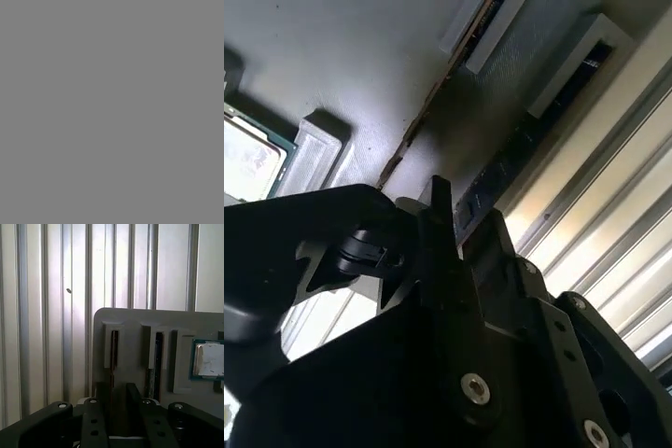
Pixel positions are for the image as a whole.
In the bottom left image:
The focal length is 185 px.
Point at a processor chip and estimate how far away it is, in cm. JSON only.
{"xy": [211, 360], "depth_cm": 16.3}
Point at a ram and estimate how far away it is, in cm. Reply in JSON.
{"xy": [113, 349], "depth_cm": 14.8}
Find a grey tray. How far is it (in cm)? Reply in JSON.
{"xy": [135, 319], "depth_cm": 16.6}
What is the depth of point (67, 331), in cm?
17.2
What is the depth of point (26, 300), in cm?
16.8
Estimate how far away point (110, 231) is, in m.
0.167
